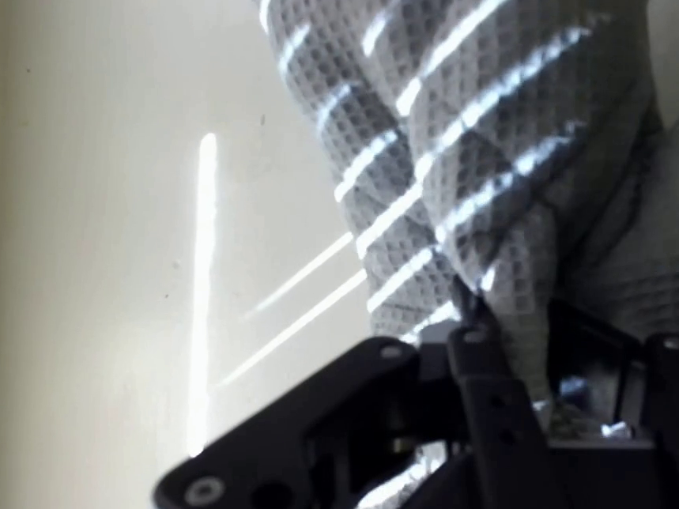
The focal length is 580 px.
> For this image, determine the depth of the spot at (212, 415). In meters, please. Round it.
Roughly 0.27 m from the viewpoint.
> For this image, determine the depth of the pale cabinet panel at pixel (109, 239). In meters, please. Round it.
Roughly 0.28 m from the viewpoint.
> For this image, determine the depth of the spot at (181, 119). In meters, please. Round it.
Roughly 0.26 m from the viewpoint.
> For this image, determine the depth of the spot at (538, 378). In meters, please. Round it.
Roughly 0.13 m from the viewpoint.
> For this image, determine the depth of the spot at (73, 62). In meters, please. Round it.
Roughly 0.28 m from the viewpoint.
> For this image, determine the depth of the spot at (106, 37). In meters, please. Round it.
Roughly 0.28 m from the viewpoint.
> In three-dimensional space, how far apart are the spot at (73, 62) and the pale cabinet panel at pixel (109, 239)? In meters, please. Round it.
Estimated: 0.09 m.
